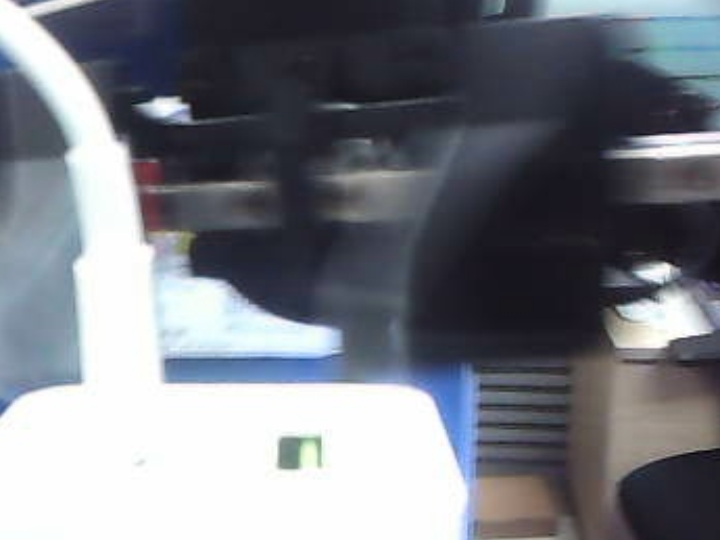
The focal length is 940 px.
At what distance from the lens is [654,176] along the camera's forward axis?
0.18 meters

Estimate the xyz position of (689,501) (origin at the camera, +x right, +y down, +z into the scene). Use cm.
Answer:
(52.2, 36.6, 156.2)

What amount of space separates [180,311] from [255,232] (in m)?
0.61

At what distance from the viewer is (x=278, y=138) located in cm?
19.3

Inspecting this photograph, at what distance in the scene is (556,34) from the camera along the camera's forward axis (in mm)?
167

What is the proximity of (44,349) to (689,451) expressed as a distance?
1.87m

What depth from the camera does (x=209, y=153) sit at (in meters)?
0.20

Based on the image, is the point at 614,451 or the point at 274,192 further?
the point at 614,451

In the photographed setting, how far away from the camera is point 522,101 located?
169 millimetres

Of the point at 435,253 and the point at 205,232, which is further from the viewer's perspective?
the point at 205,232

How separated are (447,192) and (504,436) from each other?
236.6cm

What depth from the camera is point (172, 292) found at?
79.2cm

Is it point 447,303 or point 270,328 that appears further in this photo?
point 270,328

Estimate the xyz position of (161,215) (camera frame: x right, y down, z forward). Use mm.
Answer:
(-43, -12, 204)

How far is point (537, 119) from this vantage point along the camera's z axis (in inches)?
6.71

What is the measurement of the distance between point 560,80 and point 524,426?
7.716ft

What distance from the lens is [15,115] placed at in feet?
0.60

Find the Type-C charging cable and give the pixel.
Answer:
(109,247)
